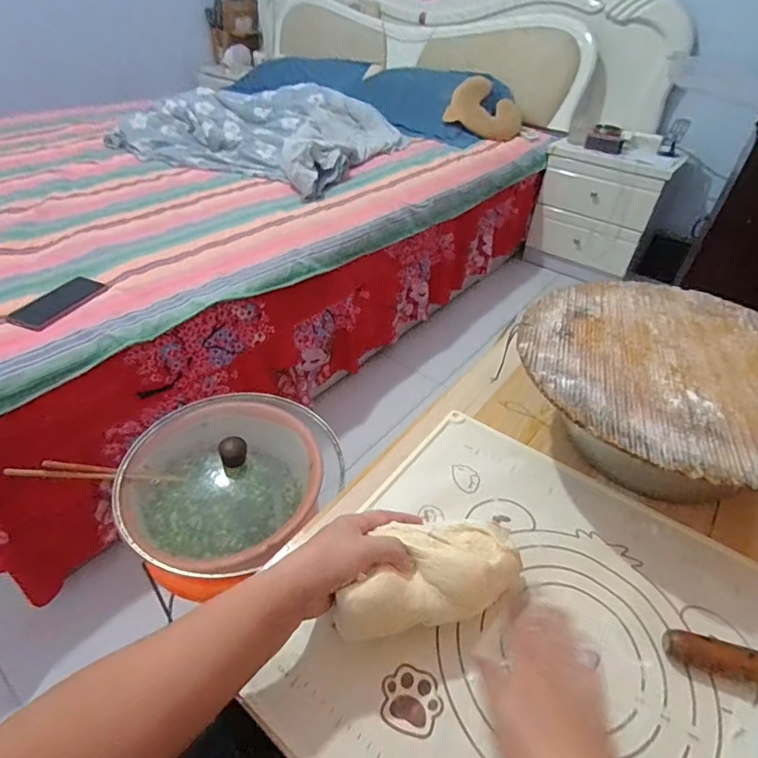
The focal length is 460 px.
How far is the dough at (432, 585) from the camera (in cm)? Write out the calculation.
Edges: (334, 600), (521, 561)
Real size ~ 16.9 cm
Size in the image = sqrt((521 - 334)**2 + (600 - 561)**2) = 191 px
Depth = focal length * real size / size in the image = 460 * 16.9 / 191 = 40.7 cm
